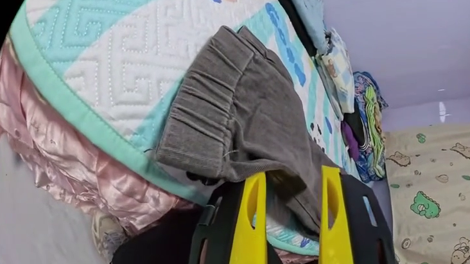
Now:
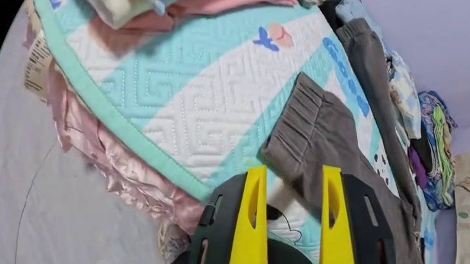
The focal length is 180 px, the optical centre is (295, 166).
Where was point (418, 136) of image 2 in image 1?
[351, 111]
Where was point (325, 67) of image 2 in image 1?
[265, 30]
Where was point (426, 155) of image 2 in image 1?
[358, 129]
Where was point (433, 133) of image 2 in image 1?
[364, 110]
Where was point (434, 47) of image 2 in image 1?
[373, 30]
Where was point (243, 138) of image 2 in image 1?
[174, 86]
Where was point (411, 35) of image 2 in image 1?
[352, 16]
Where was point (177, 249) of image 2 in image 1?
[113, 244]
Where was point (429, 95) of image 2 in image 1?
[363, 75]
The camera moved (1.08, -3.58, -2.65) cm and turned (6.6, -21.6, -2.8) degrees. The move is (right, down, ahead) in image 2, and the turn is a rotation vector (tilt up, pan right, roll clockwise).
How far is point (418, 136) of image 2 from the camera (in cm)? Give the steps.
Match in image 1: (351, 111)
Lens distortion: too large to triangulate
Estimated depth ~ 96.7 cm
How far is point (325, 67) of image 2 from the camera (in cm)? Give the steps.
Match in image 1: (265, 30)
Lens distortion: too large to triangulate
Estimated depth ~ 45.1 cm
